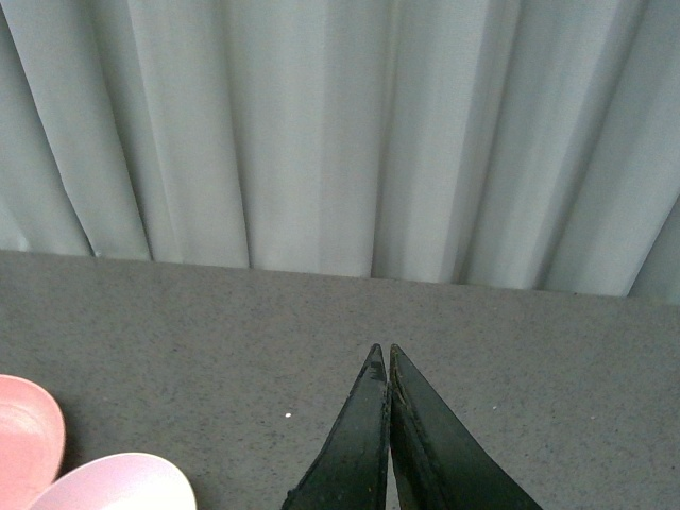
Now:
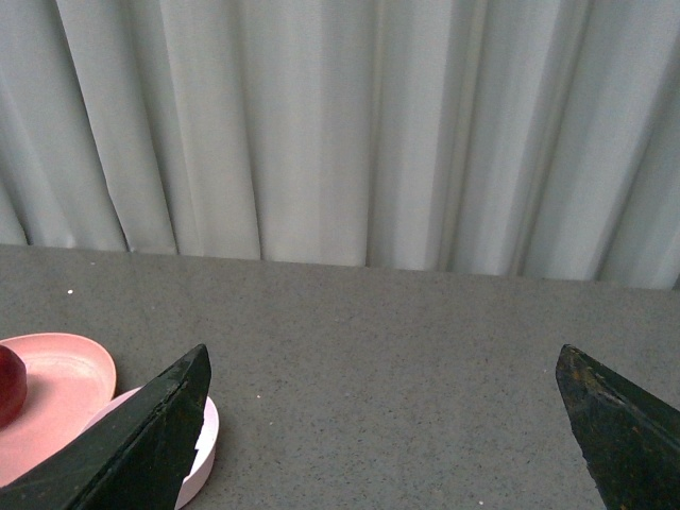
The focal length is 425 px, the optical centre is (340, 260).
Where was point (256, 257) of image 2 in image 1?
[244, 265]
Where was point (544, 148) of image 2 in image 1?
[585, 144]
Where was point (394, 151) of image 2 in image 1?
[411, 145]
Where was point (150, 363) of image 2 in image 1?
[112, 410]
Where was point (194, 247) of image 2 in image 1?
[171, 252]
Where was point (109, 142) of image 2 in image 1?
[62, 129]
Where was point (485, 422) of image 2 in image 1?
[530, 492]
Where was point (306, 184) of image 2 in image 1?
[304, 182]
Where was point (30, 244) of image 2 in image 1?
out of view
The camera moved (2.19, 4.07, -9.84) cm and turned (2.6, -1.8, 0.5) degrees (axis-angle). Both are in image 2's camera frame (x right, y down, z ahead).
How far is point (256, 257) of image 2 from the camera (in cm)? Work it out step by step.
In image 1: (244, 265)
Lens distortion: small
With the camera's turn undone = (244, 265) rotated by (-2.6, 1.8, -0.5) degrees = (258, 285)
Disparity in y = 285 - 257 = 28 px
Pixels from centre = 285 - 260 = 25 px
Depth = (focal length * move down - pixels from centre * move ahead) / disparity = (425 * 4.07 - 25 * (-9.84)) / 28 = (1729.75 - (-246)) / 28 = 1975.75 / 28 = 70.6 cm
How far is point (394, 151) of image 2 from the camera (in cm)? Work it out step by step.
In image 1: (411, 145)
Lens distortion: small
With the camera's turn undone = (411, 145) rotated by (-2.6, 1.8, -0.5) degrees = (423, 164)
Disparity in x = 423 - 394 = 29 px
Pixels from centre = 423 - 340 = 83 px
Depth = (focal length * move right - pixels from centre * move ahead) / disparity = (425 * 2.19 - 83 * (-9.84)) / 29 = (930.75 - (-816.72)) / 29 = 1747.47 / 29 = 60.3 cm
